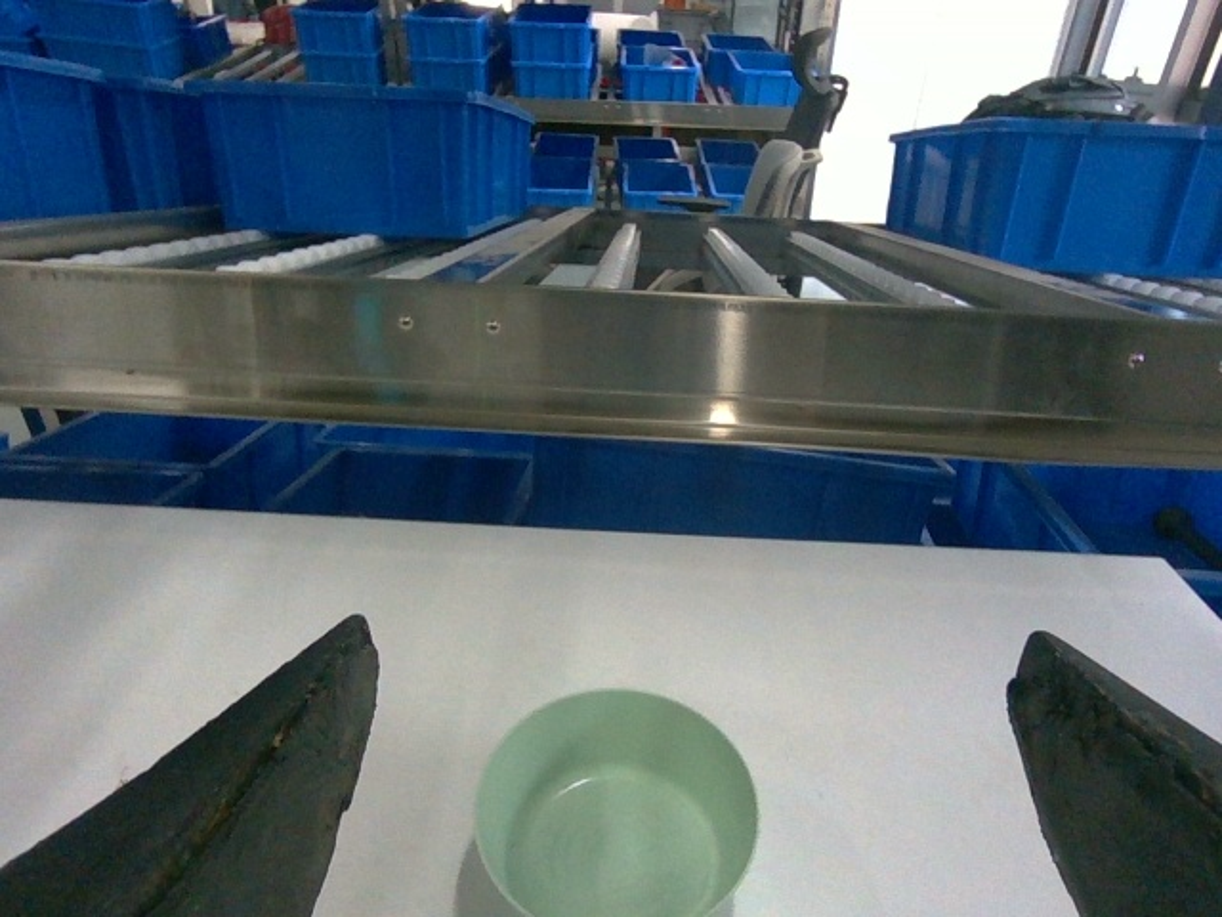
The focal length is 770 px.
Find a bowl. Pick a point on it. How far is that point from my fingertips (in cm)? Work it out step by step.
Where the fingertips would meet: at (696, 650), depth ≈ 10.1 cm
Bowl: at (615, 803), depth ≈ 37.1 cm
Ahead = object depth - fingertip depth = 37.1 - 10.1 = 27.0 cm
Right of the fingertips ≈ -1.5 cm
Down from the fingertips ≈ 13.5 cm
Distance = sqrt(ahead^2 + right^2 + down^2) = sqrt(27.0^2 + (-1.5)^2 + 13.5^2) = 30.2 cm
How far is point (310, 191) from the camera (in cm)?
93.8
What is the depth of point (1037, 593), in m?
0.54
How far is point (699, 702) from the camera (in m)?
0.43
